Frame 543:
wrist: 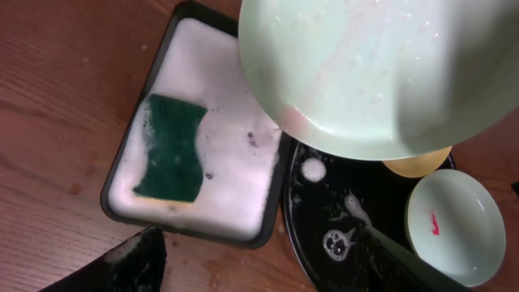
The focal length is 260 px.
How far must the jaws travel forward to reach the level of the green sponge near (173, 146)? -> 195 millimetres
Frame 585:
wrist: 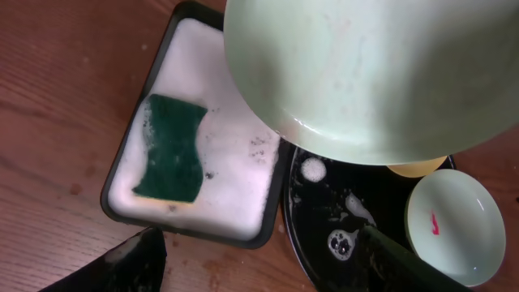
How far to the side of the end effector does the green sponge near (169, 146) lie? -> left by 102 millimetres
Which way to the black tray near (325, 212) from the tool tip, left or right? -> right
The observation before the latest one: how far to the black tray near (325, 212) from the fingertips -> 309 millimetres
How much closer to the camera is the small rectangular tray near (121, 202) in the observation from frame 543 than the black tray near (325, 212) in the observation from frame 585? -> 106 millimetres
